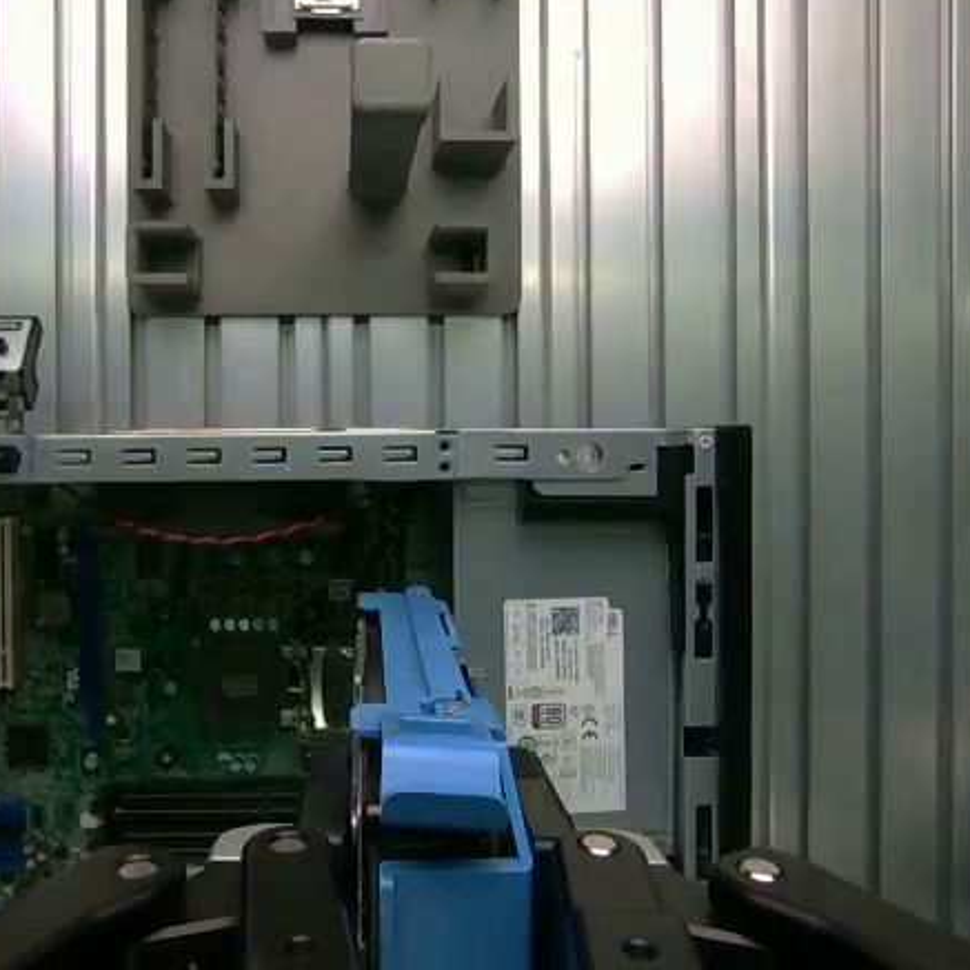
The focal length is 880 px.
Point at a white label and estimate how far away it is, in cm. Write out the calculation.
Position in the image: (564, 642)
Opposite edges: (506, 707), (622, 704)
Size in the image = √((622 − 506)² + (707 − 704)²) = 116 px
True size ≈ 4.1 cm
Distance from the camera = focal length × true size ÷ size in the image = 880 × 4.1 ÷ 116 = 31.1 cm
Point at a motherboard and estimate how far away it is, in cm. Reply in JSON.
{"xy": [149, 653], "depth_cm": 45.2}
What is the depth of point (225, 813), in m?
0.451
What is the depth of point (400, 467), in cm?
29.7
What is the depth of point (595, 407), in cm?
46.7
